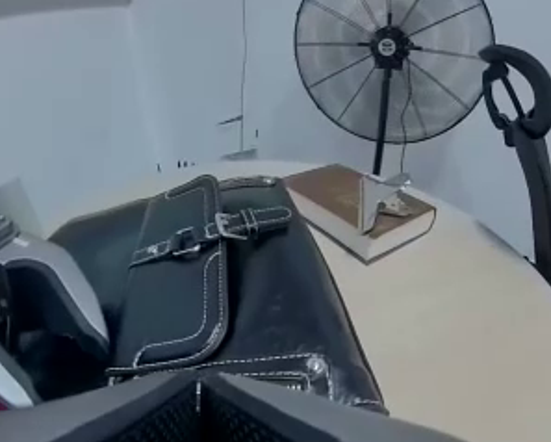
Tell me how far into the scene the pedestal fan at pixel (397, 49) sits, measured from the camera. Answer in inches. 40.4
How far does the bag at pixel (219, 273) lie from the point of view of this shot (inches)? 6.8
Could you estimate how far the surface at (145, 303) is from the camera (inches)? 6.4
Please tell me the depth of the surface at (451, 350) as seen from the camera. Answer in inches. 10.8
The surface at (314, 290) to the pedestal fan at pixel (397, 49), how far (inches)? 47.5
